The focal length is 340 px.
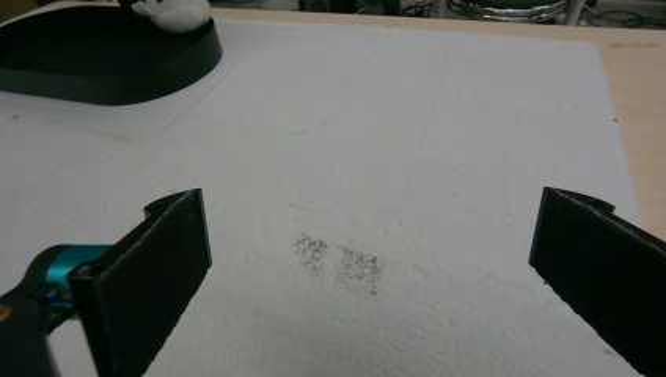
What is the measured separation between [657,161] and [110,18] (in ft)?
1.864

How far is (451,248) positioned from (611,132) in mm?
149

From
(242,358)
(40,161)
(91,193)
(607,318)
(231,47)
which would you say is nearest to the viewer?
(607,318)

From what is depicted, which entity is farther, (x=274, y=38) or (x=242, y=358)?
(x=274, y=38)

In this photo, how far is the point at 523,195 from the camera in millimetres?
199

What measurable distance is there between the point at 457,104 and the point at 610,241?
0.707 ft

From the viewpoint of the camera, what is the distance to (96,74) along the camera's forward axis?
0.359 m

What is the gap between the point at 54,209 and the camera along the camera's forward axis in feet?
0.743

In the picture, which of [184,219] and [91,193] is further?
[91,193]

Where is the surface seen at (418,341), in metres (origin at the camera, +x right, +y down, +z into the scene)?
(0.038, 0.068, 0.149)

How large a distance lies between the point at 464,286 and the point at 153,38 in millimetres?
440

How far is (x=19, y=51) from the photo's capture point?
42.6cm

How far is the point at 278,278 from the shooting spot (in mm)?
175

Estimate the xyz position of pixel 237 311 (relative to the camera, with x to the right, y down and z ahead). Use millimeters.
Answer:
(-46, 60, 166)

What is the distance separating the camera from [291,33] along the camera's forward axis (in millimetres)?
392

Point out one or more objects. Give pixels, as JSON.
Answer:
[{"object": "tray", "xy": [101, 74]}]

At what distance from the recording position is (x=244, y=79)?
327 mm

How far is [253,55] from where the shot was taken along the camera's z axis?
0.362 m
